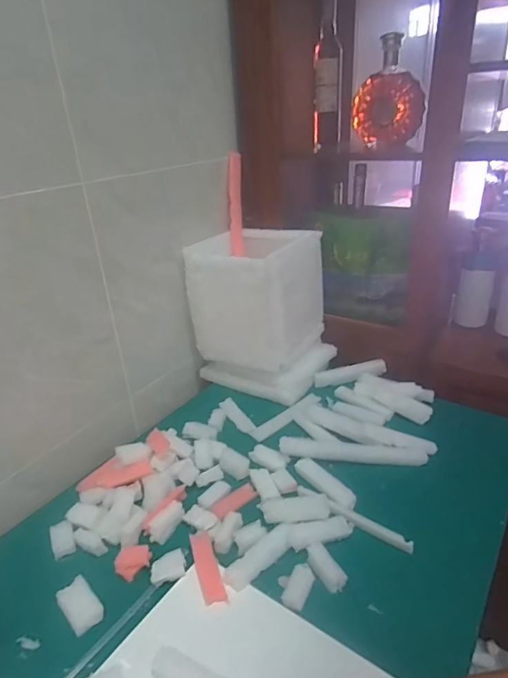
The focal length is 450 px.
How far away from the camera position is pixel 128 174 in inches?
29.42

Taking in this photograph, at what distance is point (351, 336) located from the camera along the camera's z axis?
101.1 cm

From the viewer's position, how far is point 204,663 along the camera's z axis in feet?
1.55

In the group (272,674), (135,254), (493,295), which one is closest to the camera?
(272,674)

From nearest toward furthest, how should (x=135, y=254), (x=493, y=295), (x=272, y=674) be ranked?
(x=272, y=674), (x=135, y=254), (x=493, y=295)

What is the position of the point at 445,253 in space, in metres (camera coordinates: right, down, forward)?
(0.436, -0.196, 1.011)

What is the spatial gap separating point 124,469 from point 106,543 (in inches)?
5.07

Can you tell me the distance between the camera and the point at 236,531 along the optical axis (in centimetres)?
61.6

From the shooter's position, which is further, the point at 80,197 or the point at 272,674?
the point at 80,197

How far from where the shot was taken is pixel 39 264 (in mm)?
681

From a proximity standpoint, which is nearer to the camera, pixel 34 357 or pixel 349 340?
pixel 34 357

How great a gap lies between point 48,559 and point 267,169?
0.79 meters

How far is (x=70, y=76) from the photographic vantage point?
64.7 centimetres

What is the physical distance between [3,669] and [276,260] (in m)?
0.68

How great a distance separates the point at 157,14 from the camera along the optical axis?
0.74 m

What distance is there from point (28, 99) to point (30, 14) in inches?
4.15

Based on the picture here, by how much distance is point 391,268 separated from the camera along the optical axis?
103.1 cm

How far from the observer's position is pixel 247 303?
870 millimetres

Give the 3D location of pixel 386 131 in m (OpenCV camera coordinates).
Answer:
(0.289, -0.452, 0.967)

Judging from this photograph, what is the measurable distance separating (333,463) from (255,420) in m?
0.20

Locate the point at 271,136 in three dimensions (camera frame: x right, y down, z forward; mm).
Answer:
(36, -407, 897)

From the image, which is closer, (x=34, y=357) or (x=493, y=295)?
(x=34, y=357)

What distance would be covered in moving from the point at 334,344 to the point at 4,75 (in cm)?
76.2
